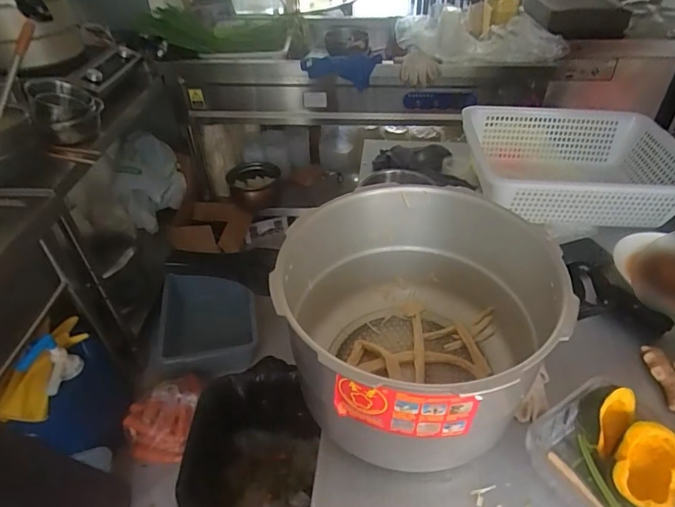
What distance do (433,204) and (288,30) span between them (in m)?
1.517

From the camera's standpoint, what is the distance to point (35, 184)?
1.137m

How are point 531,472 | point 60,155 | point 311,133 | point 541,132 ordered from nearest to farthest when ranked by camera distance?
point 531,472, point 541,132, point 60,155, point 311,133

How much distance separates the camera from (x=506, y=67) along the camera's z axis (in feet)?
5.326

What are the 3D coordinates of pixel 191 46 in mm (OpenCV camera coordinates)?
(-508, -722, 1622)

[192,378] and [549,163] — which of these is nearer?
[549,163]

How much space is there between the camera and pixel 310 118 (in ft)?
5.682

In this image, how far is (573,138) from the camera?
1078mm

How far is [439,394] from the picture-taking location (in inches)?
16.65

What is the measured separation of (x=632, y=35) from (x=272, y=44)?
1.375 m

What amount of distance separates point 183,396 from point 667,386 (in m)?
1.292

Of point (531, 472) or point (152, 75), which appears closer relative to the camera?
point (531, 472)

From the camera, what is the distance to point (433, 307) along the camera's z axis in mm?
770

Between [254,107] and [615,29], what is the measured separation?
1356 mm

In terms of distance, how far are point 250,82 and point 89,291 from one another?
2.905 ft

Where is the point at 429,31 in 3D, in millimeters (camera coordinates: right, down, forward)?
(352, -841, 1723)

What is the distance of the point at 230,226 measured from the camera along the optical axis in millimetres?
1990

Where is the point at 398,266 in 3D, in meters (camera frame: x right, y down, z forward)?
(0.101, 0.022, 0.747)

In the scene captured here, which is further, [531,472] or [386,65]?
[386,65]

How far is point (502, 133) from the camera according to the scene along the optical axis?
108.4cm

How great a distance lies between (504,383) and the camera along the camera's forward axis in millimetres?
413

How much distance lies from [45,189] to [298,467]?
0.934 meters

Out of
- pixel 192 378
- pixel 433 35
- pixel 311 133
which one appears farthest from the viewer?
pixel 311 133
